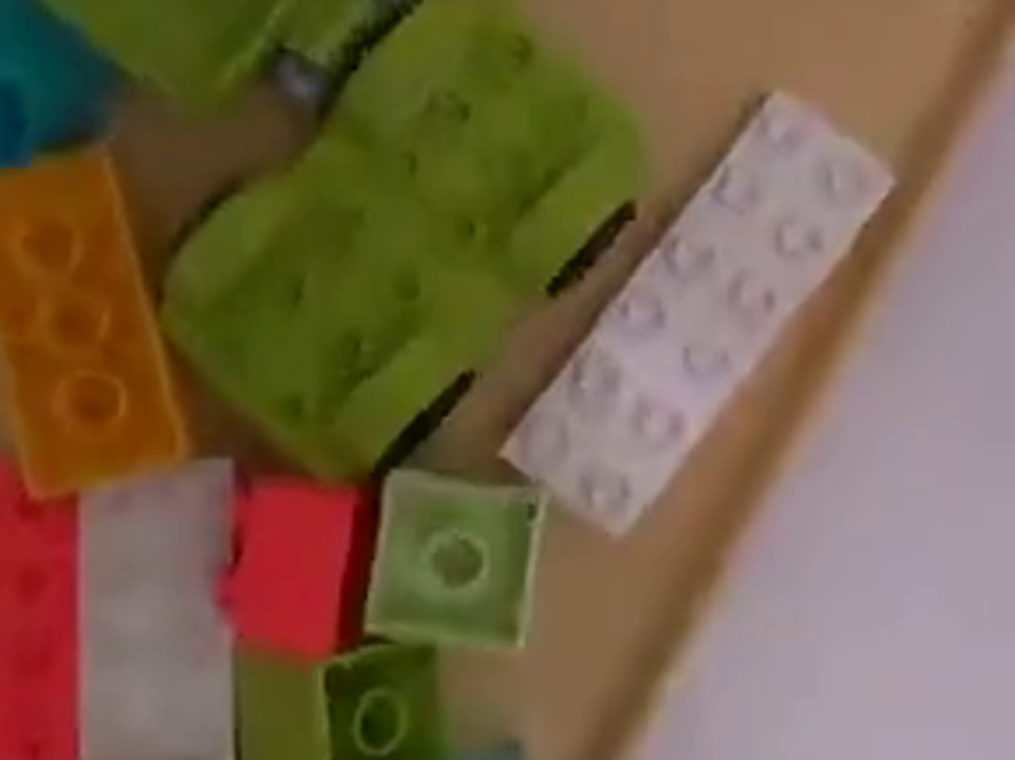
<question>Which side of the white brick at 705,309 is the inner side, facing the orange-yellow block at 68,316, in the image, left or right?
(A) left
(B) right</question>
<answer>(A)</answer>
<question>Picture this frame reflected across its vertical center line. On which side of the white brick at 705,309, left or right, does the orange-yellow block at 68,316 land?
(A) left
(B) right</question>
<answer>(B)</answer>
